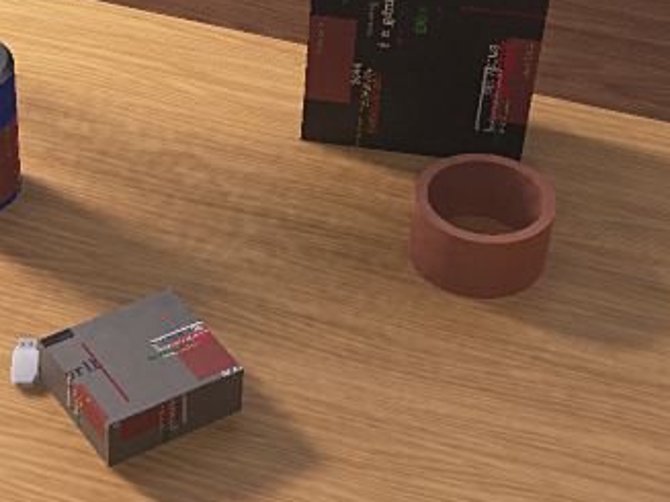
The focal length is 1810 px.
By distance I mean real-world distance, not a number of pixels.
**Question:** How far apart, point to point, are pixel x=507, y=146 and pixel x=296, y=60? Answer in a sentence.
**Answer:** A string stretched from pixel x=507, y=146 to pixel x=296, y=60 would measure 0.6 feet.

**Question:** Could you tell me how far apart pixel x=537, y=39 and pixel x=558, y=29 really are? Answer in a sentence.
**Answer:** Pixel x=558, y=29 lies at a distance from pixel x=537, y=39 of about 4.7 feet.

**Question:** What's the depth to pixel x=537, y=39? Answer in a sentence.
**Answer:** From the lens, pixel x=537, y=39 is about 4.0 feet away.

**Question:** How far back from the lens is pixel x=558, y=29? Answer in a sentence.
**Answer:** The camera depth at pixel x=558, y=29 is 8.7 feet.

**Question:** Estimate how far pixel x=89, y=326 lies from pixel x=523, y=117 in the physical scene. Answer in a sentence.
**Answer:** A string stretched from pixel x=523, y=117 to pixel x=89, y=326 would measure 1.2 feet.

